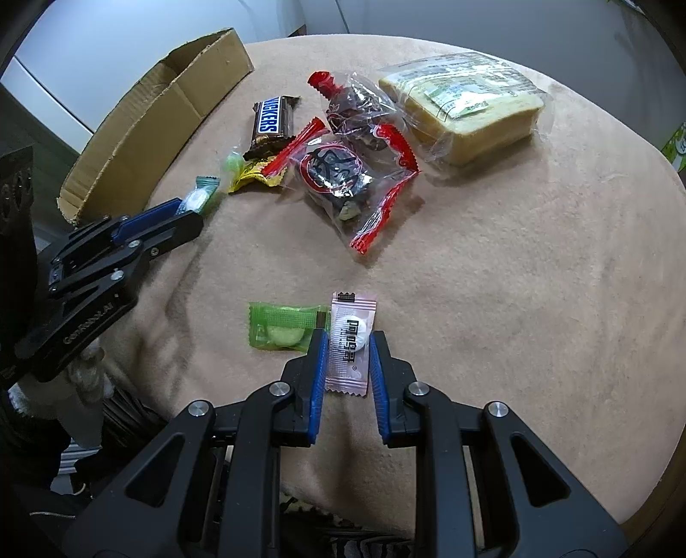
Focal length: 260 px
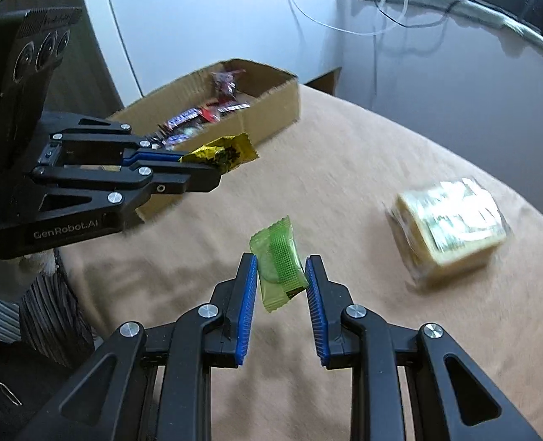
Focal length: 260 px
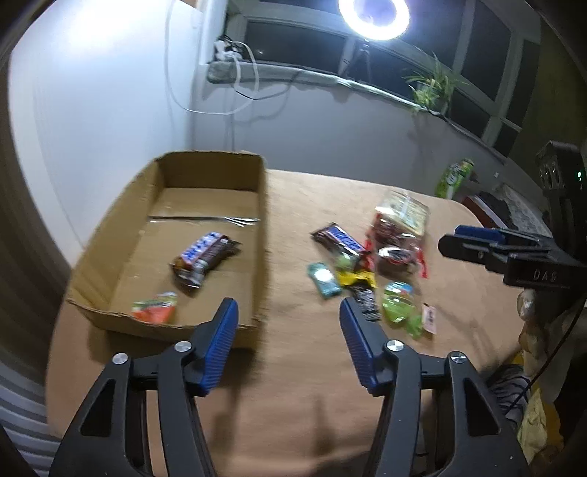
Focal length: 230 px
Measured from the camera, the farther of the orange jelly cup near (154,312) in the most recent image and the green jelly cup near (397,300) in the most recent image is the green jelly cup.
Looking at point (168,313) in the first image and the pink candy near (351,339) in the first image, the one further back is point (168,313) in the first image.
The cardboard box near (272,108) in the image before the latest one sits 0.317 m from the camera.
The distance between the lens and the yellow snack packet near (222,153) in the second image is 0.182 m.
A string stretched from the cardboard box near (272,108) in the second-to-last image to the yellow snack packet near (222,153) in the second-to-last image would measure 0.170 m.
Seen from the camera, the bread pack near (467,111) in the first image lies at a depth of 0.123 m.
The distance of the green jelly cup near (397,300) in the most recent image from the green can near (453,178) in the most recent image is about 0.941 m.
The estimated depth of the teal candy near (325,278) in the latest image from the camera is 0.241 m.
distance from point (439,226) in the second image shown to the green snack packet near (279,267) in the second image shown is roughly 0.173 m
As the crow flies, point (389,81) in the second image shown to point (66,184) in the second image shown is 0.815 m.
